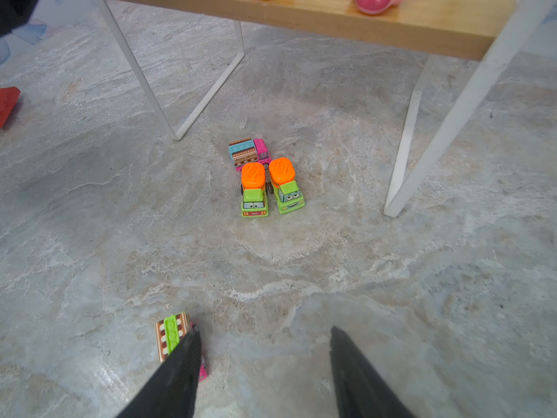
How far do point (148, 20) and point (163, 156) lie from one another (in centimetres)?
37.1

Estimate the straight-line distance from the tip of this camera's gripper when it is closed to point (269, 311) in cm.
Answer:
13.1

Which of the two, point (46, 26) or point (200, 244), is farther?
point (46, 26)

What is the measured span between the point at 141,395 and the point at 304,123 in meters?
0.318

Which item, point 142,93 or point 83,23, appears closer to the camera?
point 142,93

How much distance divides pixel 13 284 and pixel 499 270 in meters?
0.487

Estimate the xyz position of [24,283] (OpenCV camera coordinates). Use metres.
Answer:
(-0.268, 0.074, 0.232)

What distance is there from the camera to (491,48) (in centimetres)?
11.9

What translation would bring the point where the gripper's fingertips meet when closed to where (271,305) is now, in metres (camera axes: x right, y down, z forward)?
(-0.001, 0.035, 0.127)

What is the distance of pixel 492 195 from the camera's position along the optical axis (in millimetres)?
270

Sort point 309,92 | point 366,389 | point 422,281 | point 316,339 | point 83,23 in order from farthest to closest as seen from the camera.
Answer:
point 83,23 → point 309,92 → point 422,281 → point 316,339 → point 366,389

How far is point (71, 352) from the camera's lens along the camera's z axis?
203 mm

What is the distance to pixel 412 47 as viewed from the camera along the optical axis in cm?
13.4

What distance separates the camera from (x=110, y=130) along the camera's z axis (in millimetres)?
332

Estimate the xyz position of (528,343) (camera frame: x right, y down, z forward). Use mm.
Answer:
(205, 103, 206)

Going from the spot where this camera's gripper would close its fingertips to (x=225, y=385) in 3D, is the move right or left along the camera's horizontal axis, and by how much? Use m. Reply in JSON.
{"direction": "left", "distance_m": 0.038}

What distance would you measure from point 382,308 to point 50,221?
376mm

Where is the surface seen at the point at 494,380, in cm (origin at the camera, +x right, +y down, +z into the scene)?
(16.9, 12.5, 19.4)

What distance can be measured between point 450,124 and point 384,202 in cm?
12.2

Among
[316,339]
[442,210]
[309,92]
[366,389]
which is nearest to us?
[366,389]

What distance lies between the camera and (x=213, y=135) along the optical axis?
1.056 feet

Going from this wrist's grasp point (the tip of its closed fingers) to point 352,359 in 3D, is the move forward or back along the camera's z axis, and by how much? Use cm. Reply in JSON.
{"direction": "back", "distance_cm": 1.9}

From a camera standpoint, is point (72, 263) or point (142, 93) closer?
point (72, 263)

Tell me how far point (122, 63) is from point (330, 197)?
43.9 cm

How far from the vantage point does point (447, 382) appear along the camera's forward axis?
0.194 meters

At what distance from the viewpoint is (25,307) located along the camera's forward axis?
22.1 centimetres

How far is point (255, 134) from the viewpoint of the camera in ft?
1.054
